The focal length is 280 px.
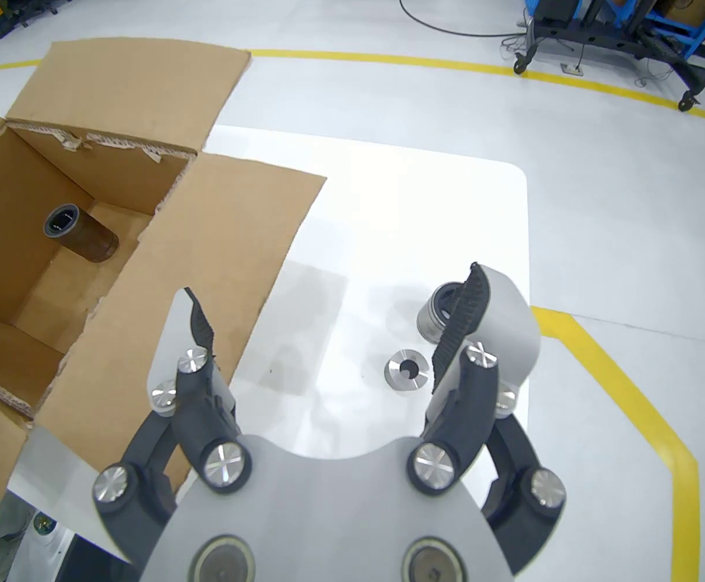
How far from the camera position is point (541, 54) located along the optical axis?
5.037 ft

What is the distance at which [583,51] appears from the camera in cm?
151.1

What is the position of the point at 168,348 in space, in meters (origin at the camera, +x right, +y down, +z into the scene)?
(-0.060, 0.019, 0.087)

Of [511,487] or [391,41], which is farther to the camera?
[391,41]

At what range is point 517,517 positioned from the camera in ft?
0.203

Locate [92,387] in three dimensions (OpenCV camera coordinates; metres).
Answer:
(-0.162, 0.061, 0.161)

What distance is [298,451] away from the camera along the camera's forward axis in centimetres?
28.9

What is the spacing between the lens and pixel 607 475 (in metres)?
0.762

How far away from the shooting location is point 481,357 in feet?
0.266

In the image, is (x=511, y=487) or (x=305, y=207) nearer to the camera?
(x=511, y=487)

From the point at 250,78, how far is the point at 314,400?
1989mm

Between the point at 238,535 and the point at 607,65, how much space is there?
2.566m

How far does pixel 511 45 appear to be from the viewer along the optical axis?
1587 millimetres

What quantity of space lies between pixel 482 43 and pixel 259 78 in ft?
4.710

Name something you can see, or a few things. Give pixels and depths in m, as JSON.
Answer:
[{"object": "silver cylinder", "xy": [435, 318], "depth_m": 0.266}]

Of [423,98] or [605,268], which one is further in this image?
[423,98]

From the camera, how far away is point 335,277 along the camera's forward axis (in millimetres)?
355

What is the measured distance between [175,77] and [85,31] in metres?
3.615
